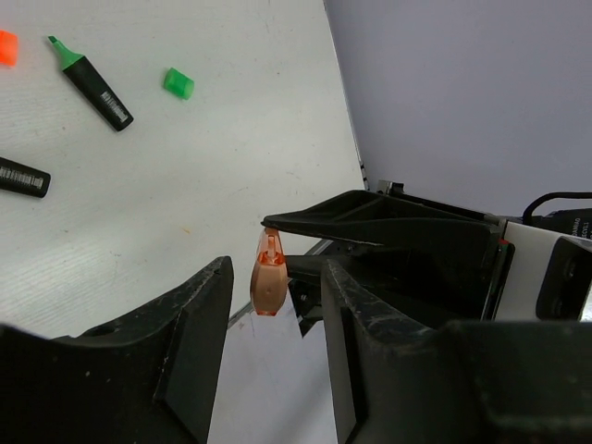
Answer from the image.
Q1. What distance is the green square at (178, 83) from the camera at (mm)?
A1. 431 millimeters

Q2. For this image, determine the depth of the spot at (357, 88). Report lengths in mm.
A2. 782 millimeters

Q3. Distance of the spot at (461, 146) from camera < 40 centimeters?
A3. no

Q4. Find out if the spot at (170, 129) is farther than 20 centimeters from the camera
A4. yes

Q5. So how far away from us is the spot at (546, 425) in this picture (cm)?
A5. 2.9 centimeters

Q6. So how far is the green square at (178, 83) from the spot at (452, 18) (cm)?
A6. 50.4 centimeters

